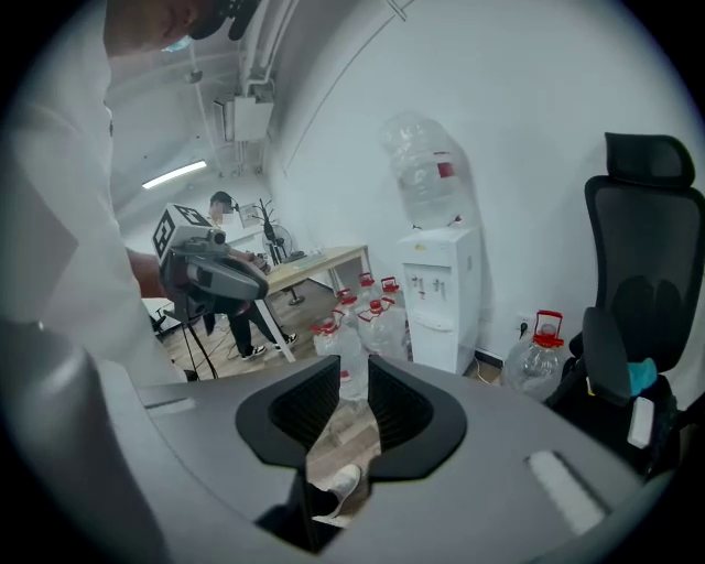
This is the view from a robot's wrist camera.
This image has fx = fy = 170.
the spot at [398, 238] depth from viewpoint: 1.11 m.
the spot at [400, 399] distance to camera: 0.07 m.
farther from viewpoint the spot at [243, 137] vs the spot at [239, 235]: The spot at [239, 235].
